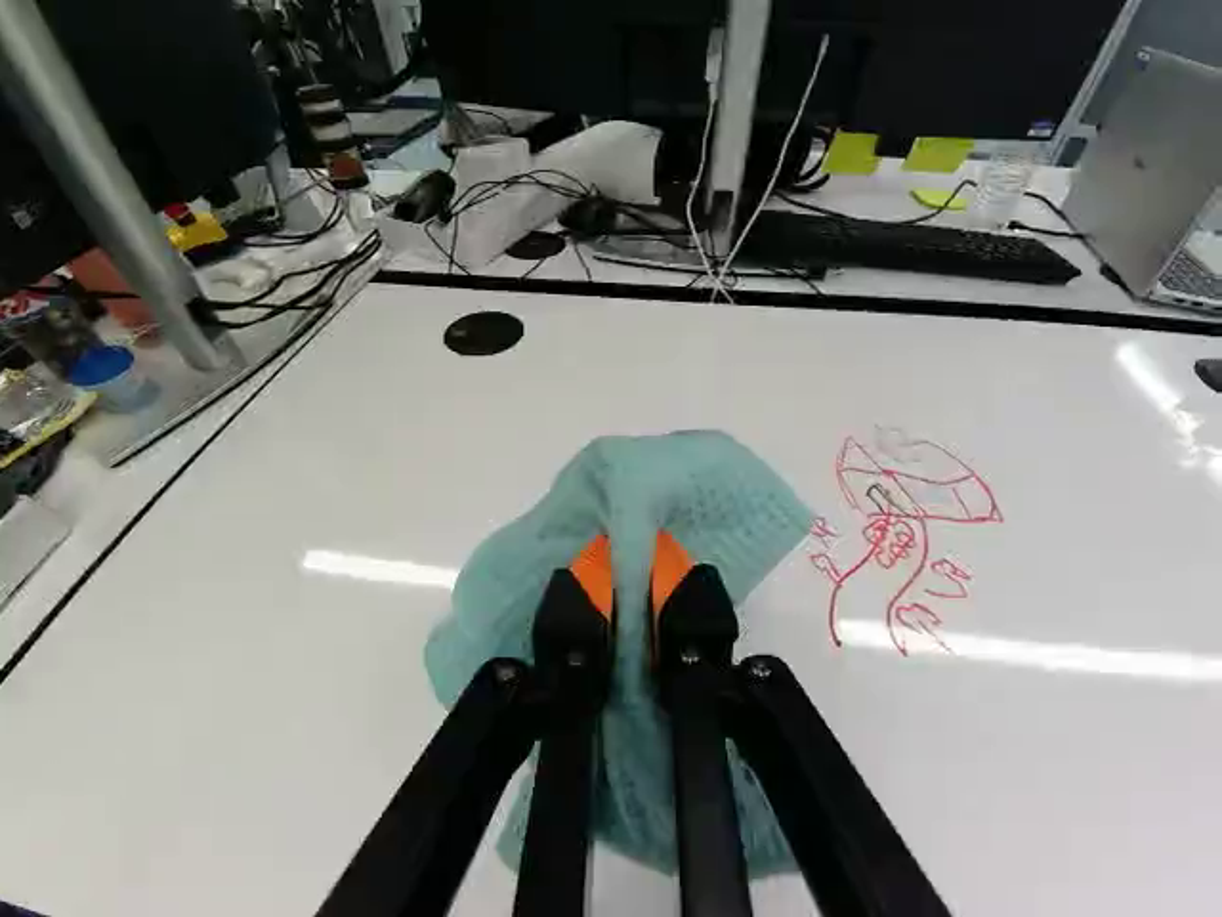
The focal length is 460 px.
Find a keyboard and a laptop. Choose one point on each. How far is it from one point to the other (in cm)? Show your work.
Keyboard: at (787, 239), depth ≈ 58.9 cm
Laptop: at (1114, 209), depth ≈ 59.9 cm
Gap across the image ≈ 46.4 cm
Depth gap = 59.9 − 58.9 = 1.0 cm
Distance = √(gap across the image² + depth gap²) = √(46.4² + 1.0²) = 46.4 cm
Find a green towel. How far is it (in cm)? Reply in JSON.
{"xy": [697, 486], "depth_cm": 20.2}
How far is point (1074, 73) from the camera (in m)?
0.48
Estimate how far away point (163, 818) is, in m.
0.21
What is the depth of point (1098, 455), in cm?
39.3
